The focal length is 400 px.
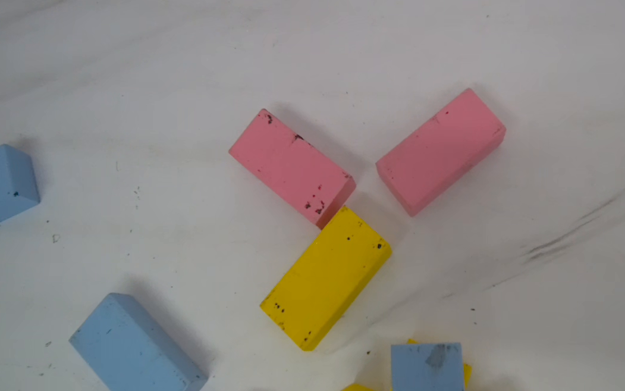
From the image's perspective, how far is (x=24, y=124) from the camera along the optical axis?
0.917 ft

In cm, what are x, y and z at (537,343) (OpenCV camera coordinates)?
(10.5, 6.4, 16.5)

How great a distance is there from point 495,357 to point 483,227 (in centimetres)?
6.0

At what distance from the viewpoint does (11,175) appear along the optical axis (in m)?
0.251

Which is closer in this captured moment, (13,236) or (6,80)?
(13,236)

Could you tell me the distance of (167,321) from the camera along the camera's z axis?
0.217 meters

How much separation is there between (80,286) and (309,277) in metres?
0.128

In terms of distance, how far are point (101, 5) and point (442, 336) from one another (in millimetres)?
280

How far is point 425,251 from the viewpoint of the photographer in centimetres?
19.3

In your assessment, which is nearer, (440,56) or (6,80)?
(440,56)

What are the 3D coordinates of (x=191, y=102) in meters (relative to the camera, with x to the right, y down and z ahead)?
(-0.066, -0.048, 0.256)

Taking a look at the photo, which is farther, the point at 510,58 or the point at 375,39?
the point at 375,39

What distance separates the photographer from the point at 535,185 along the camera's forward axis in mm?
188

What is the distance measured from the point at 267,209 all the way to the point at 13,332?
14.5 cm

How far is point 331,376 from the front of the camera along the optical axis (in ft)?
0.611

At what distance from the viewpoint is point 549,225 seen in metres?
0.180

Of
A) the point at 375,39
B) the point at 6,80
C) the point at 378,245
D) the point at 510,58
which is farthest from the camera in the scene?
the point at 6,80

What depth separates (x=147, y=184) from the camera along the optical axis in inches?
9.68

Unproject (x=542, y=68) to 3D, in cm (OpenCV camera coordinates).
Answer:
(12.6, -6.6, 20.7)

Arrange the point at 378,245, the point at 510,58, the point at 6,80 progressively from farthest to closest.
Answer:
the point at 6,80
the point at 510,58
the point at 378,245

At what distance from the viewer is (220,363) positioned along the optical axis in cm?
20.3

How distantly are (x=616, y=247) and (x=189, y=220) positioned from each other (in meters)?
0.220

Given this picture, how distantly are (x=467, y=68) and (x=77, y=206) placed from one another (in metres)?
0.228
